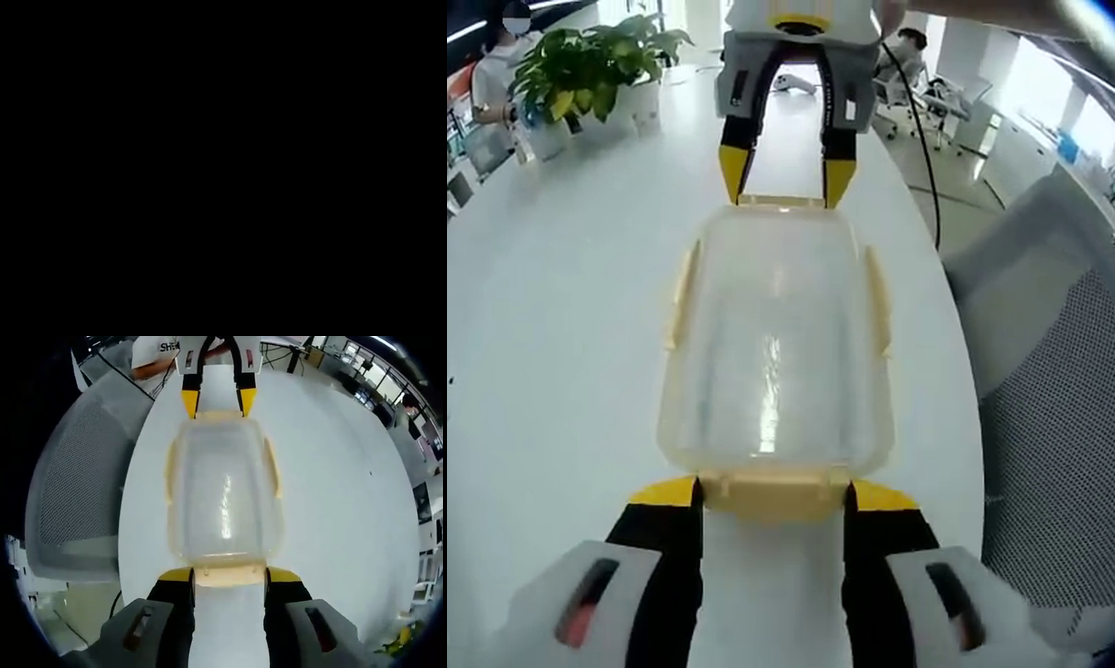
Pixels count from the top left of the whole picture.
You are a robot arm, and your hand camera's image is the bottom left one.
Which is more close to camera, the end latch at pixel (228, 575) or point (161, 410)?
It looks like the end latch at pixel (228, 575) is nearer.
quick check: point (310, 418) or point (132, 581) closer to cam?
Point (132, 581), I think.
Kindly provide the distance between the end latch at pixel (228, 575) and point (176, 470). Use cm.
About 18 centimeters.
How far is point (248, 406) from where the picture was taken (cm)?
16 centimeters from the camera.
Can you tell how far point (176, 470) is from the camera (cm)?
The depth is 23 centimeters.
Answer this for the image: point (297, 553) closer to the camera than point (283, 456)?
yes
